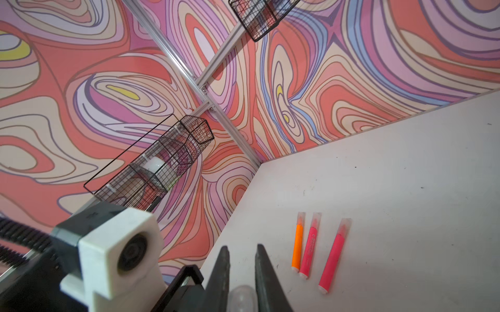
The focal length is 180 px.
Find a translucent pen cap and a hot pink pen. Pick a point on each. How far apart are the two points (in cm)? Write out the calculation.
Translucent pen cap: pixel (301, 216), depth ≈ 44.7 cm
Hot pink pen: pixel (316, 216), depth ≈ 41.6 cm
Difference in the image plane ≈ 2.9 cm
Depth difference = 44.7 - 41.6 = 3.1 cm
Straight-line distance = √(difference in the image plane² + depth difference²) = √(2.9² + 3.1²) = 4.2 cm
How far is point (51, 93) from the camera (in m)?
0.511
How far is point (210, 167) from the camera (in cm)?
77.0
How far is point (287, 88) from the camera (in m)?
0.608
